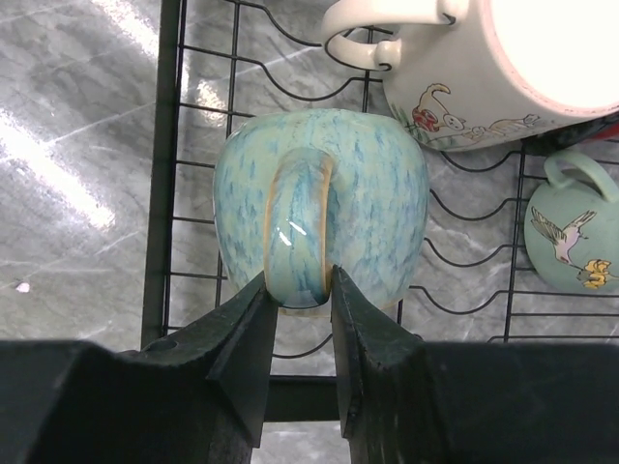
<question>Tell me if the small pale teal cup at 319,188 is wider than 5.7in.</question>
<answer>No.</answer>
<question>Measure how far the dish rack at 516,164 and the grey-green mug at 573,210 are from each other. [inches]</question>
<answer>That's roughly 2.3in.</answer>
<question>When you look at this picture and think about how far things are from the camera, which would you say is nearer, the small pale teal cup at 319,188 or the grey-green mug at 573,210?</question>
<answer>It looks like the small pale teal cup is nearer.</answer>
<question>At what distance from the camera does the dish rack at 516,164 appear in inches?</question>
<answer>I'd estimate 11.7in.</answer>
